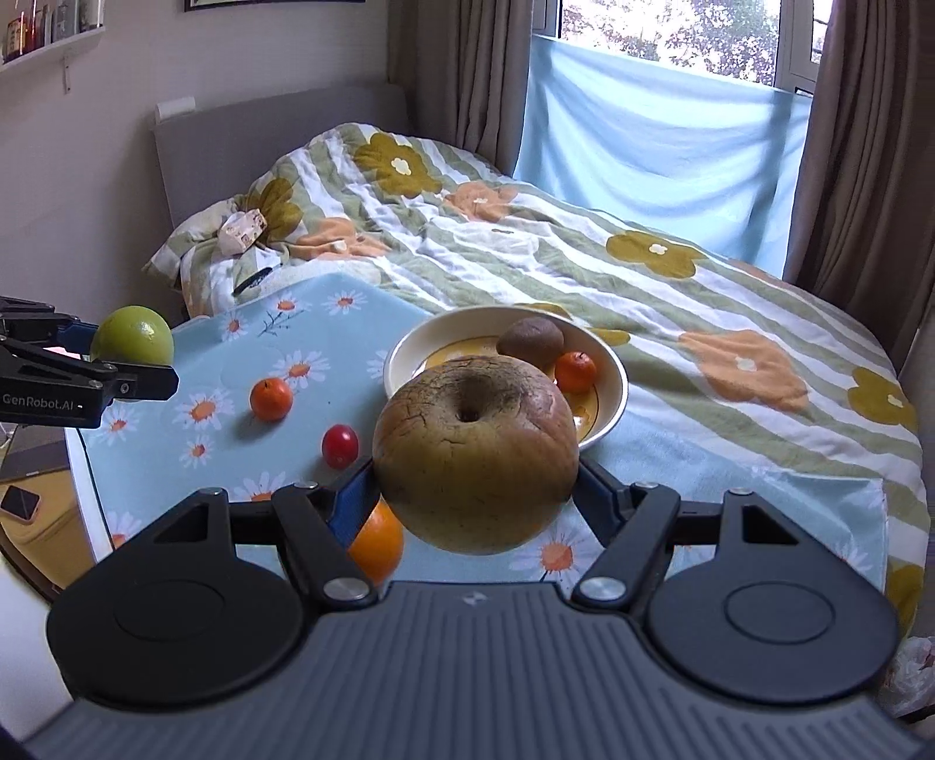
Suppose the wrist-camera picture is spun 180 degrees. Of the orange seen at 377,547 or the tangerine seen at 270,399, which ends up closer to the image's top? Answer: the orange
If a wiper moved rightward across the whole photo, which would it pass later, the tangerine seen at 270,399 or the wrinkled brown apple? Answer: the wrinkled brown apple
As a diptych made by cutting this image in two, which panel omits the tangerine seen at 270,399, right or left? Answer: right
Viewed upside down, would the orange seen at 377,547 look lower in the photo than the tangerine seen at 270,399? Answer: no
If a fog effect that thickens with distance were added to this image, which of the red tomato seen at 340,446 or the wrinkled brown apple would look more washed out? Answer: the red tomato
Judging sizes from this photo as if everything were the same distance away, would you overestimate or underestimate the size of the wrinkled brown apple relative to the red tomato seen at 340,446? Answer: overestimate
